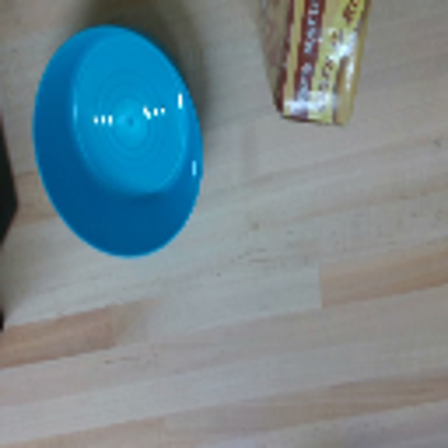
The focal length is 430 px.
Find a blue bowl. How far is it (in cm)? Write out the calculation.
Pixel: (113, 141)
Endpoints: (33, 140), (201, 140)
Size in pixels = 201 - 33 = 168 px
True size ≈ 14.9 cm
Distance = focal length * true size / size in pixels = 430 * 14.9 / 168 = 38.1 cm
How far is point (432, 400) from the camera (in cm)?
46.7
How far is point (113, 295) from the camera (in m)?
0.448
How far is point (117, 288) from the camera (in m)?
0.446
